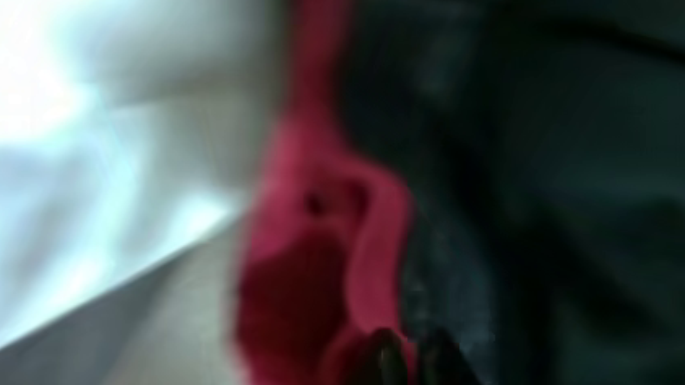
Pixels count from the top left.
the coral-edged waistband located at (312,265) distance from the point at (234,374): 5.3 cm
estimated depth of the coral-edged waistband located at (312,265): 17.9 cm
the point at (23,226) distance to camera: 18.2 cm
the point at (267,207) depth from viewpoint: 18.0 cm
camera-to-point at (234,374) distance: 19.7 cm
